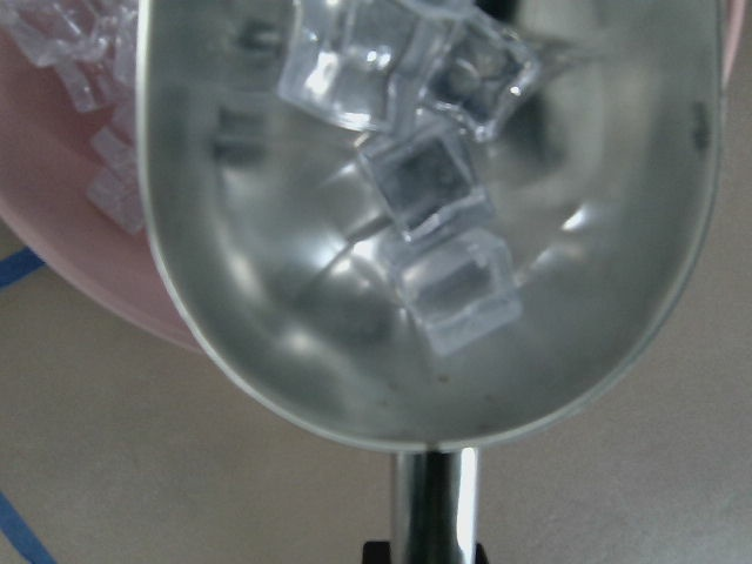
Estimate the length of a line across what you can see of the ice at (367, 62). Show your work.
Actual size ~ 2.8 cm
Edge pixels: (291, 41), (425, 79)
Size in pixels = sqrt((425 - 291)**2 + (79 - 41)**2) = 139 px
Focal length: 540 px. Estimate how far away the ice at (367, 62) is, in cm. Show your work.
Depth = focal length * actual size / size in pixels = 540 * 2.8 / 139 = 10.9 cm
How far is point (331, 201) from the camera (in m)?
0.114
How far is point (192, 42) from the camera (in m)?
0.103
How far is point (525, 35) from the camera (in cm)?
11.1
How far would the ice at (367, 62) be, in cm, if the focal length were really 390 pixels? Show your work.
Depth = focal length * actual size / size in pixels = 390 * 2.8 / 139 = 7.9 cm
